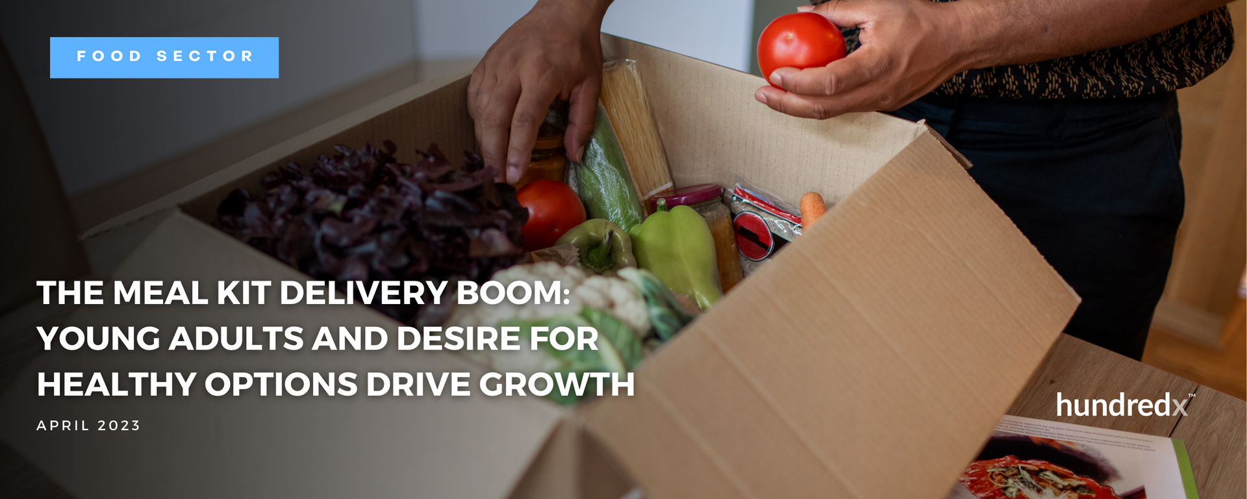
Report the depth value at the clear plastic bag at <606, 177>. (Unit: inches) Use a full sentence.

The estimated depth of the clear plastic bag at <606, 177> from the camera is 37.1 inches.

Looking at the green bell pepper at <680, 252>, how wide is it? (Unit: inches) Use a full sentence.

Measured across, the green bell pepper at <680, 252> comes to 2.6 inches.

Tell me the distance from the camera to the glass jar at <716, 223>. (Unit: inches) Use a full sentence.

The glass jar at <716, 223> appears at a camera distance of 36.5 inches.

